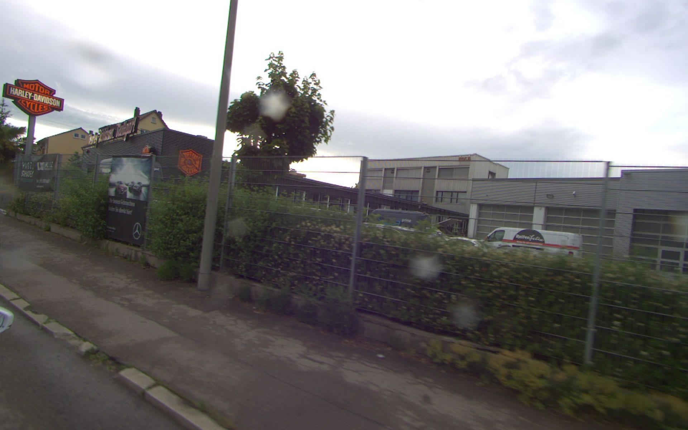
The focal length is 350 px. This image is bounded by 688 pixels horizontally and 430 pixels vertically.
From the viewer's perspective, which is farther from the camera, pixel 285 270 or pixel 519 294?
pixel 285 270

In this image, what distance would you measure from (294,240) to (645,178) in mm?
24804

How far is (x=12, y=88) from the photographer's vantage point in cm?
1399

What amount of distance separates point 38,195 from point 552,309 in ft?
45.1

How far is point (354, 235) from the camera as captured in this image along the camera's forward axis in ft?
15.7

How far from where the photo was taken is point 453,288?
3.94 metres

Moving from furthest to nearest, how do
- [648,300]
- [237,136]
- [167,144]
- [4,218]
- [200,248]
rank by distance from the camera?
[167,144] → [4,218] → [237,136] → [200,248] → [648,300]

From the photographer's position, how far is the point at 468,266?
3797 mm

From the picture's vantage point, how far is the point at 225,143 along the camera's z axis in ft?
18.1

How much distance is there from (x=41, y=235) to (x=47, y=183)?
259cm

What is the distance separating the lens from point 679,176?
789 inches

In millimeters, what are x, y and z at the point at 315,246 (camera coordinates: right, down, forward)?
(-415, 290, 4854)

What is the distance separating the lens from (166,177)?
684 centimetres

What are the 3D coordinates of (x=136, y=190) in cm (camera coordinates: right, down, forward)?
(-440, -70, 745)

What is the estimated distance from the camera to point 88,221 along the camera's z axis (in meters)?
7.99

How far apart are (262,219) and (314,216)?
946 mm

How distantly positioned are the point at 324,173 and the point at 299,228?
0.87m

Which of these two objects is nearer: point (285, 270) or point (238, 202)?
point (285, 270)

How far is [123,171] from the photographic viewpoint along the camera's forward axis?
7.80m

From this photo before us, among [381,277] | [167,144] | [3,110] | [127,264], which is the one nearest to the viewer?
[381,277]

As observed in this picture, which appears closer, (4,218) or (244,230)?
(244,230)

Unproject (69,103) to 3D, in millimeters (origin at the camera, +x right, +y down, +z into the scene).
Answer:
(-11723, -4965, 15013)

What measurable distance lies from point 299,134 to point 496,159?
588cm
